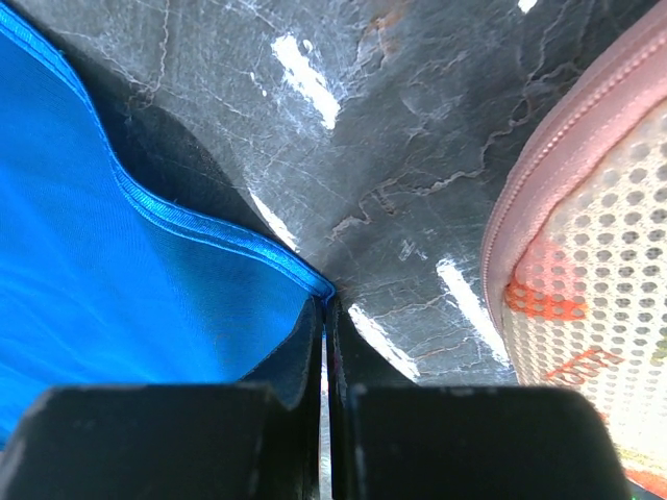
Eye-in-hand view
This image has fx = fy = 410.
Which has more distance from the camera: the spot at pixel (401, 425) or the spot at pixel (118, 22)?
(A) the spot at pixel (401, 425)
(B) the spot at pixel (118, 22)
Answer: (B) the spot at pixel (118, 22)
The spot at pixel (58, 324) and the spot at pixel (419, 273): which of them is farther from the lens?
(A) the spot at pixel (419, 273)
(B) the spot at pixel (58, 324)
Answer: (B) the spot at pixel (58, 324)
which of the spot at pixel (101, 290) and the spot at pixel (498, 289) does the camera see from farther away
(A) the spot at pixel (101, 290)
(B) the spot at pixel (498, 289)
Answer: (A) the spot at pixel (101, 290)
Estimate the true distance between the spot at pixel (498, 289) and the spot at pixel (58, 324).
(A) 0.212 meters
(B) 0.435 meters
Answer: (A) 0.212 meters
